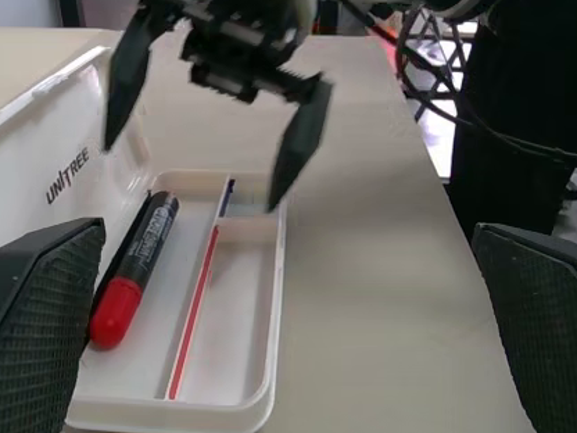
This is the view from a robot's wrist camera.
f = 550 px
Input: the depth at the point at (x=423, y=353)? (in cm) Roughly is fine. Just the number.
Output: 24
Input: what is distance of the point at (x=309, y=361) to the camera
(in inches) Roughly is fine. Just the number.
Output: 9
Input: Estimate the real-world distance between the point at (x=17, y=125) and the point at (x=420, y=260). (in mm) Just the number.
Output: 210
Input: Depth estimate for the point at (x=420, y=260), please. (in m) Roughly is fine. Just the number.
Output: 0.30
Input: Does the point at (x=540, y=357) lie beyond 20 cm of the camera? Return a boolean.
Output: False
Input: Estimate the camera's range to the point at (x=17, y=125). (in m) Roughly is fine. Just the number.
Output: 0.22
